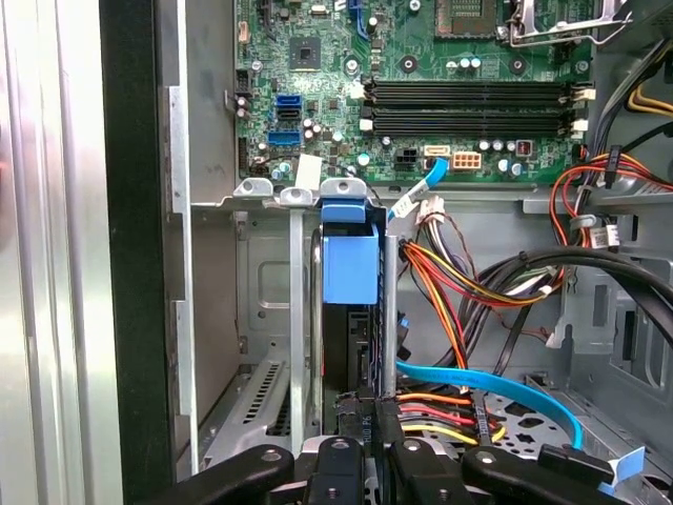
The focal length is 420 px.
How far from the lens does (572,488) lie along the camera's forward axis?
9.1 centimetres

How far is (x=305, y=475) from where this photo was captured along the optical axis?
4.23 inches

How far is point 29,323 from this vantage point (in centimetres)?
33.0

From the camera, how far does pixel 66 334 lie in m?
0.330

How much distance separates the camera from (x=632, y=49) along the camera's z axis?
0.946ft

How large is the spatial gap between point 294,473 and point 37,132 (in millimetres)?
338

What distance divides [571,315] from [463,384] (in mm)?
107

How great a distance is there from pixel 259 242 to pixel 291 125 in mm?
89

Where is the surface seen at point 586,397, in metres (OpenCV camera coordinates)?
(0.176, 0.098, 0.290)

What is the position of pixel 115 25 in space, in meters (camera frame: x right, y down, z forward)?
(-0.075, -0.078, 0.139)

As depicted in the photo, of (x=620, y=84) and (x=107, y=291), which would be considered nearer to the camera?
(x=620, y=84)

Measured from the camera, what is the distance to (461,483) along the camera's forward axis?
0.298 feet

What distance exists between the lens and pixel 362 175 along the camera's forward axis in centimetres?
29.6

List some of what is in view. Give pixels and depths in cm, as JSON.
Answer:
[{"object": "flat grey metal disk", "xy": [315, 305], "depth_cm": 16.9}, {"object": "green circuit board", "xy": [421, 63], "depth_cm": 28.7}]

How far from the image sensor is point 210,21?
0.248 meters

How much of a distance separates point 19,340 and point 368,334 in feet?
1.038

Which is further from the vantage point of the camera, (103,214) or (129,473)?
(103,214)

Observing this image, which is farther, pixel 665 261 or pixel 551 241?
pixel 551 241
